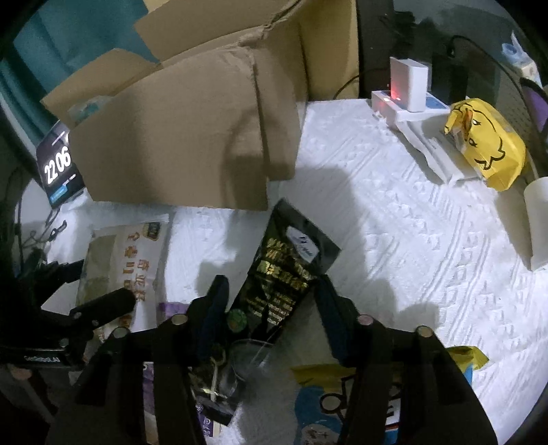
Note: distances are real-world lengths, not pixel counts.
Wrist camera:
Q: Determine the distance from the spot at pixel (259, 226) to the spot at pixel (372, 279). A rough figure will do. Use a full sentence.
A: Between the spot at pixel (259, 226) and the spot at pixel (372, 279), the distance is 9 cm.
Q: Find the depth of the spot at pixel (111, 234). A rough figure will do. Use a full sentence.
A: The estimated depth of the spot at pixel (111, 234) from the camera is 17 cm.
Q: What's the z-distance of the spot at pixel (309, 238) from the camera? A rough figure will do. Use a full sentence.
A: The z-distance from the camera to the spot at pixel (309, 238) is 11 cm.
Q: Work out how far the spot at pixel (307, 339) is from the spot at pixel (346, 313). A rough figure will do. Use a full sentence.
A: The vector from the spot at pixel (307, 339) to the spot at pixel (346, 313) has a length of 4 cm.
